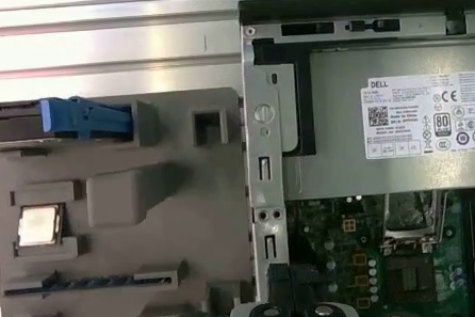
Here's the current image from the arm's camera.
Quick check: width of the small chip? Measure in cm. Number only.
3.7
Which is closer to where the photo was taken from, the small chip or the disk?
disk
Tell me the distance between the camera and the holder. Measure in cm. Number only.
23.2
